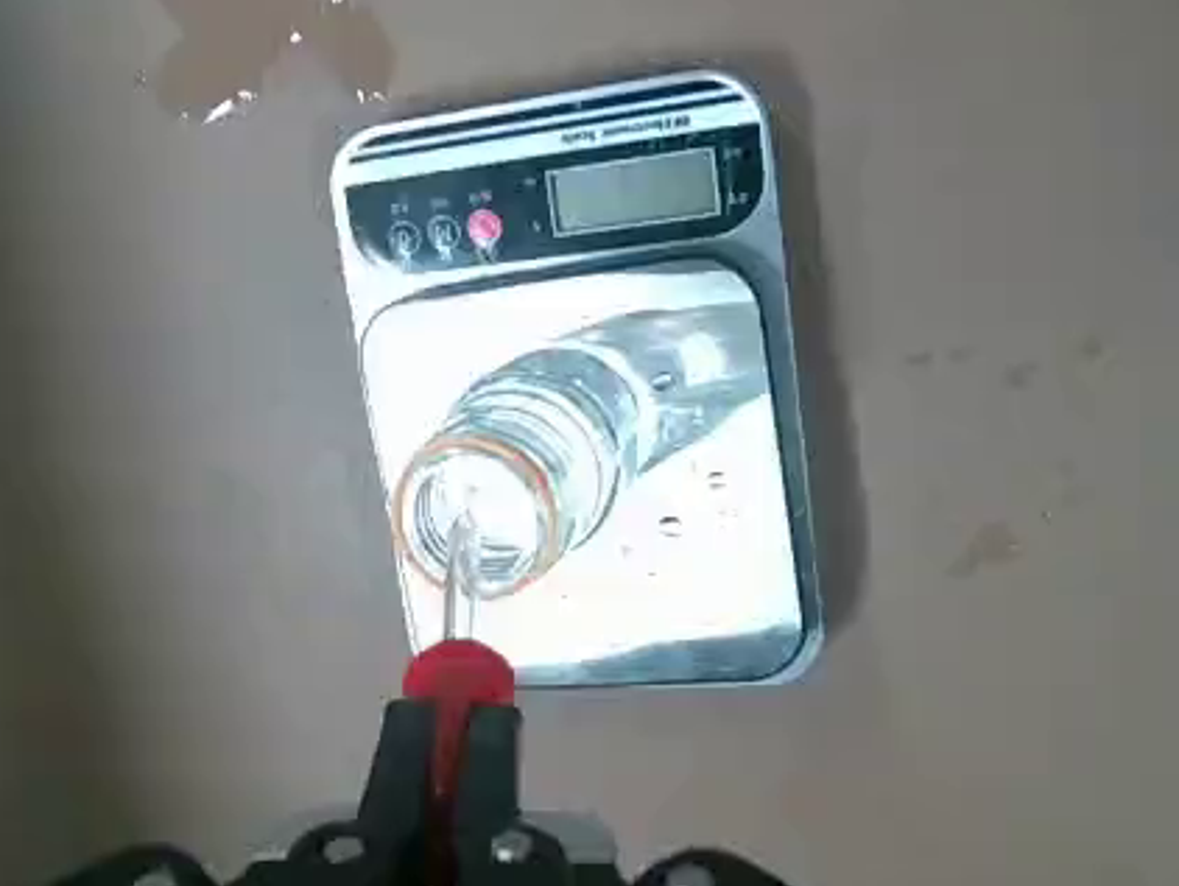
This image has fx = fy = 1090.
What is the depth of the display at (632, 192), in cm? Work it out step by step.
True size ≈ 5.2 cm
Edges: (555, 204), (716, 181)
Size in the image = √((716 - 555)² + (204 - 181)²) = 163 px
Distance = focal length · true size / size in the image = 1090 · 5.2 / 163 = 34.8 cm
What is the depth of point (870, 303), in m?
0.354
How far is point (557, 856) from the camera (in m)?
0.107
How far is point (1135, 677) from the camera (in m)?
0.356
